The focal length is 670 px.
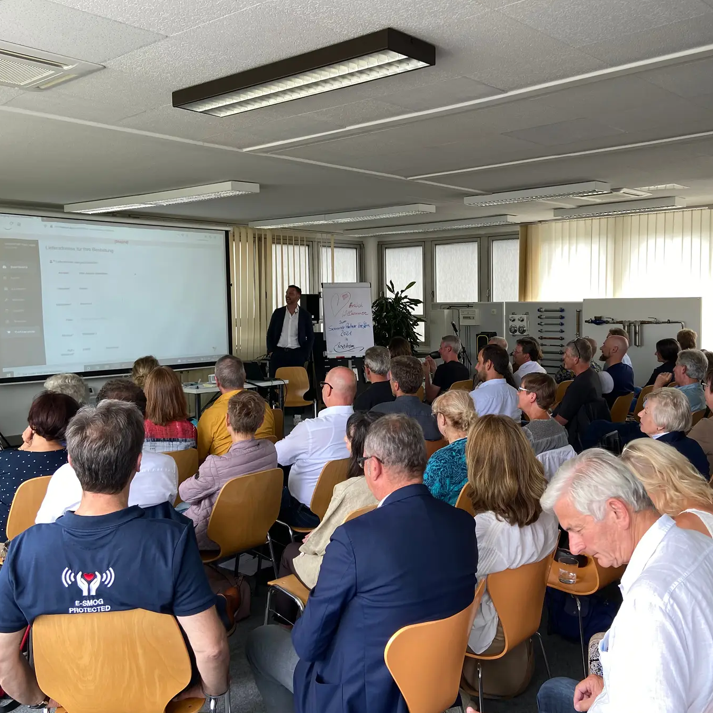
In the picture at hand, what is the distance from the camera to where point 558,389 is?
6.63m

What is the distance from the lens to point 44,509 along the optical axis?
263 centimetres

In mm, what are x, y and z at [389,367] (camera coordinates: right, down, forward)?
(260, 88, 5298)

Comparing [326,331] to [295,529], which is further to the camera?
[326,331]

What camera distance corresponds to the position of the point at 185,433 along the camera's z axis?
4.12m

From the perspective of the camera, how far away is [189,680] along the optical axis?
6.10ft

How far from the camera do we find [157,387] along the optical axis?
13.4 ft

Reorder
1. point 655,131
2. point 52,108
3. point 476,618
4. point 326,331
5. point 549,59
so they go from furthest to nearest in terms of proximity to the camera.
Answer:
point 326,331
point 655,131
point 52,108
point 549,59
point 476,618

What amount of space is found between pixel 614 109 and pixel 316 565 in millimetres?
3418

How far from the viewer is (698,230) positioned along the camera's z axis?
31.4 ft

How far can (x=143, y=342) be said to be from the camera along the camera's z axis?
9333mm

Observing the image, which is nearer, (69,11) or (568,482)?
(568,482)

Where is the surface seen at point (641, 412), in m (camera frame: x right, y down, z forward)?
(1.54, 0.30, 3.60)

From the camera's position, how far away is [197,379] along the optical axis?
10851 millimetres

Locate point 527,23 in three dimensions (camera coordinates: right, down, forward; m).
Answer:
(0.74, -1.44, 2.88)

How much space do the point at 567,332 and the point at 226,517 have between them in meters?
8.01

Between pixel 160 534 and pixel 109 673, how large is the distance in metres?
0.41

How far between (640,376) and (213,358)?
6281mm

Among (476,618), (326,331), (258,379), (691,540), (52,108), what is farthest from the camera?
(326,331)

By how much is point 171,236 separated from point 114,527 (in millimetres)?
8066

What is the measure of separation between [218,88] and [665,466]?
9.38ft

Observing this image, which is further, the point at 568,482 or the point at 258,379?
the point at 258,379

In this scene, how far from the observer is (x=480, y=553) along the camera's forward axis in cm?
234
